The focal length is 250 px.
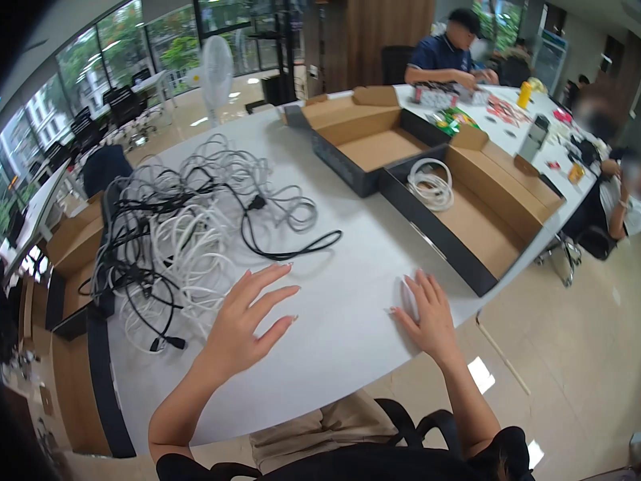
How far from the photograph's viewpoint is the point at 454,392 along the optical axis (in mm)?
294

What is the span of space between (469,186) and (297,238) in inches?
18.72

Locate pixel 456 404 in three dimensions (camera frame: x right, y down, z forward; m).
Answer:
(0.213, 0.273, 0.290)

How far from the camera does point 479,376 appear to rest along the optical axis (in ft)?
8.99

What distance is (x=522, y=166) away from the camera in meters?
0.56

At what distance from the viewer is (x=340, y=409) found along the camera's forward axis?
1.478ft

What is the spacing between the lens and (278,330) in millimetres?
265

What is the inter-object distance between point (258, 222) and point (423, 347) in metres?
0.42

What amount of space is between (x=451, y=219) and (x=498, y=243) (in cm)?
12.4

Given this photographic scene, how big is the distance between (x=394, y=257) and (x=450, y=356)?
0.721 feet

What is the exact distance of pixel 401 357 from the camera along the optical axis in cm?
35.2

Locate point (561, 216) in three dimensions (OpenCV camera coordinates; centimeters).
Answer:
(73.1, -7.4, 47.7)

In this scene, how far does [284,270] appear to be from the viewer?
0.928 feet

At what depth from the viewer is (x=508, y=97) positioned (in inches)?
39.75

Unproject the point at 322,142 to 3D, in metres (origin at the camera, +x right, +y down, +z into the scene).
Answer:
(0.001, -0.251, 0.601)

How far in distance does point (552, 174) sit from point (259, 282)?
1043 millimetres

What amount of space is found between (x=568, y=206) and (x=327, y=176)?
0.82 m

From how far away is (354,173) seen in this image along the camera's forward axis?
1.720 ft

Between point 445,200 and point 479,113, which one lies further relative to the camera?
point 479,113

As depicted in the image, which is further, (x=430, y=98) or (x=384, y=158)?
(x=430, y=98)
